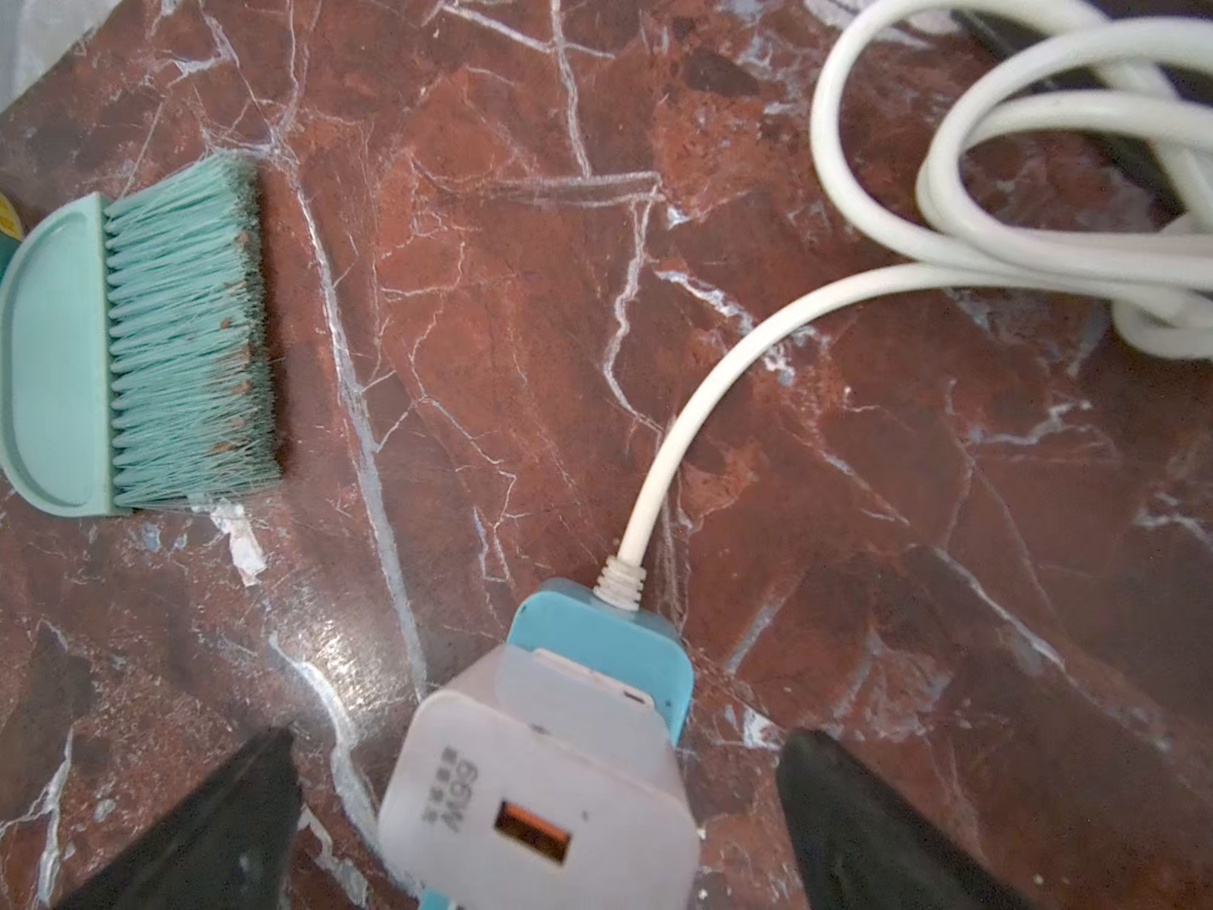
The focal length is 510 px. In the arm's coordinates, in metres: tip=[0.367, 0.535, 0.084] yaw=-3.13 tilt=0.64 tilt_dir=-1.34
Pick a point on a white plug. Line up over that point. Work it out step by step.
White plug: at (537, 810)
Going straight down, the gripper lands at: (541, 750)
Offset right in the picture: about 0.001 m
Offset up in the picture: about -0.004 m
Picture right, in the arm's axes = (cos(yaw), sin(yaw)) = (cos(-3.13), sin(-3.13)) = (-1.000, -0.012)
Picture up, in the arm's axes = (-sin(yaw), cos(yaw)) = (0.012, -1.000)
Move = offset right * picture right + offset up * picture up = 0.001 * (-1.000, -0.012) + (-0.004) * (0.012, -1.000) = (-0.001, 0.004) m
Target = tip + move = (0.367, 0.535) + (-0.001, 0.004) = (0.366, 0.539) m
Length of the move = sqrt((-0.001)^2 + 0.004^2) = 0.004 m
Already lined up (within 0.02 m)? 0.004 < 0.02, so yes
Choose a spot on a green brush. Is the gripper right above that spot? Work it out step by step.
Green brush: at (123, 384)
Going straight down, the gripper lands at: (541, 750)
Offset right in the picture: about -0.168 m
Offset up in the picture: about 0.091 m
Picture right, in the arm's axes = (cos(yaw), sin(yaw)) = (cos(-3.13), sin(-3.13)) = (-1.000, -0.012)
Picture up, in the arm's axes = (-sin(yaw), cos(yaw)) = (0.012, -1.000)
Move = offset right * picture right + offset up * picture up = -0.168 * (-1.000, -0.012) + 0.091 * (0.012, -1.000) = (0.169, -0.089) m
Target = tip + move = (0.367, 0.535) + (0.169, -0.089) = (0.536, 0.446) m
Length of the move = sqrt(0.169^2 + (-0.089)^2) = 0.191 m
Lined up (within 0.02 m)? 0.191 >= 0.02, so no
